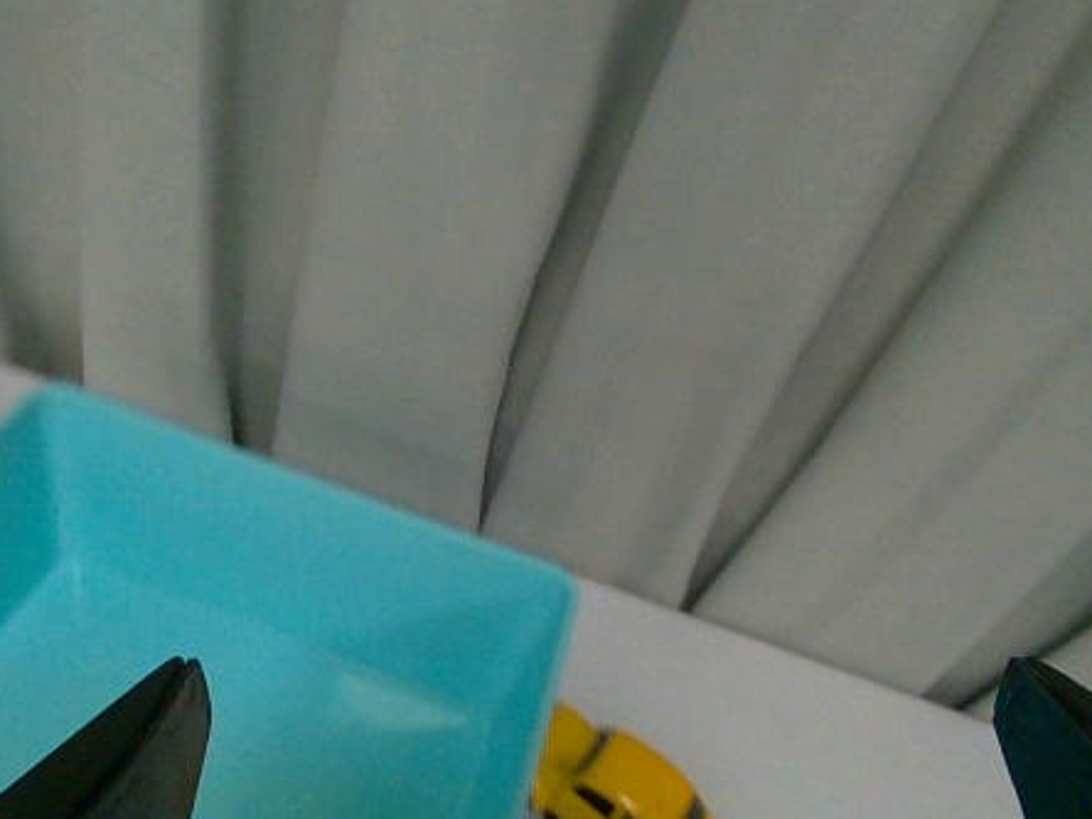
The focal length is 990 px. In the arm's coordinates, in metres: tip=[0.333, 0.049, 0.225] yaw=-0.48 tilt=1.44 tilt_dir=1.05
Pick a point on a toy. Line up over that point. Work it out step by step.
Toy: pixel (623, 803)
Spot straight below the gripper: below the image
Gap right in the image ≈ 0.118 m
Gap up in the image ≈ 0.166 m
Image right, in the arm's axes = (cos(yaw), sin(yaw)) = (cos(-0.48), sin(-0.48)) = (0.887, -0.462)
Image up, in the arm's axes = (-sin(yaw), cos(yaw)) = (0.462, 0.887)
Move = gap right × image right + gap up × image up = 0.118 × (0.887, -0.462) + 0.166 × (0.462, 0.887) = (0.181, 0.093) m
Goal = tip + move = (0.333, 0.049) + (0.181, 0.093) = (0.514, 0.142) m
Length of the move = √(0.181² + 0.093²) = 0.203 m
Lined up before moving (within 0.02 m)? 0.203 ≥ 0.02, so no
